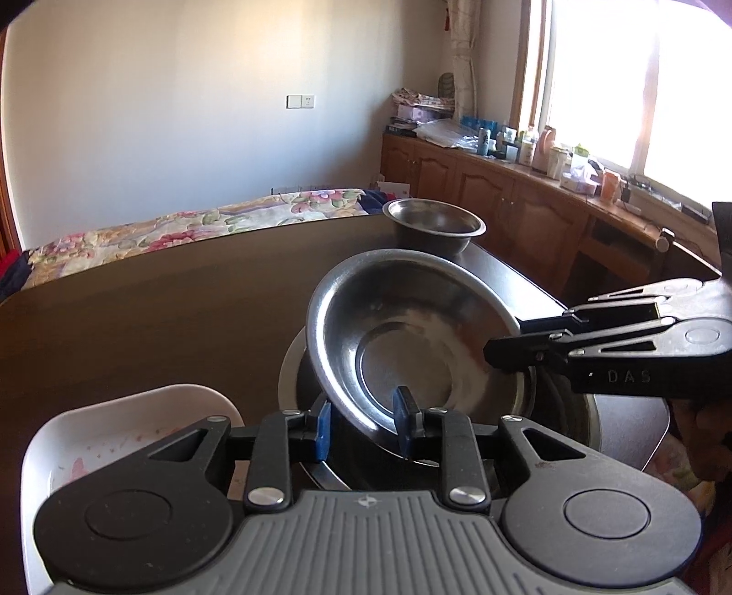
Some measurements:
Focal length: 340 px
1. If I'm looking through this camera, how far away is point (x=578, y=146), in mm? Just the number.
1219
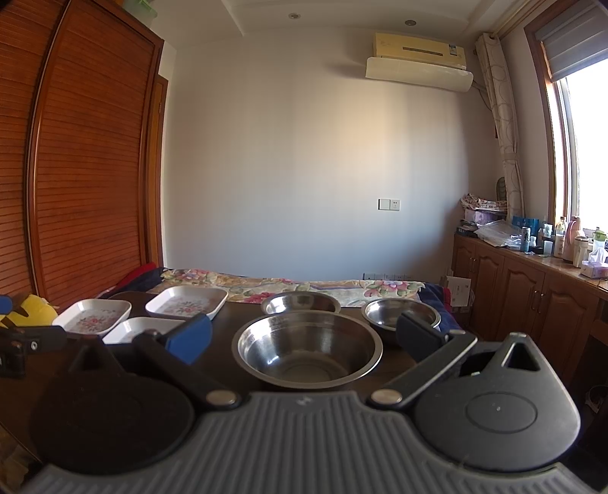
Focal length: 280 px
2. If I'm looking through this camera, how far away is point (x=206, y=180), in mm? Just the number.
2237
